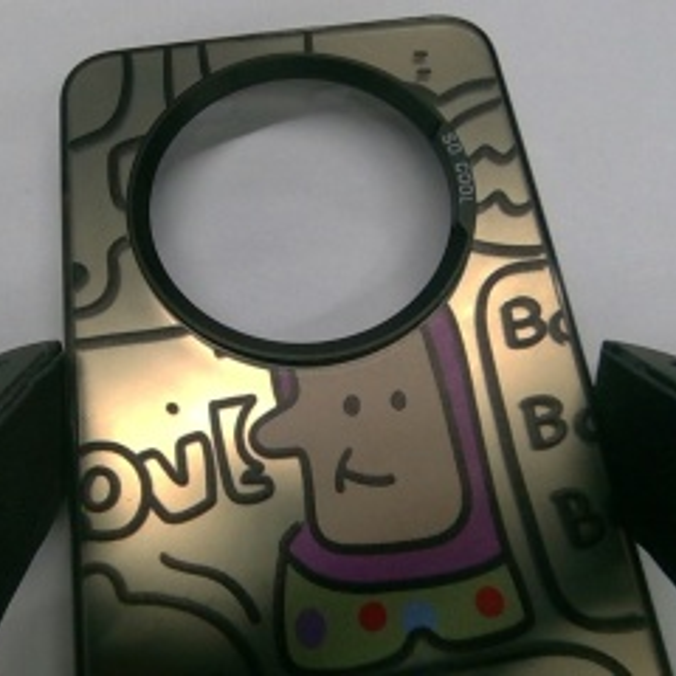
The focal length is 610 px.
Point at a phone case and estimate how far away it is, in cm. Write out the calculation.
Location: (342, 516)
Opposite edges: (76, 362), (577, 346)
Span in the image = sqrt((577 - 76)^2 + (362 - 346)^2) = 501 px
Actual span: about 7.5 cm
Depth = focal length * actual span / span in the image = 610 * 7.5 / 501 = 9.1 cm
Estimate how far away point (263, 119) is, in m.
0.12
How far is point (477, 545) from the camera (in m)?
0.08
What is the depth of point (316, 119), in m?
0.12
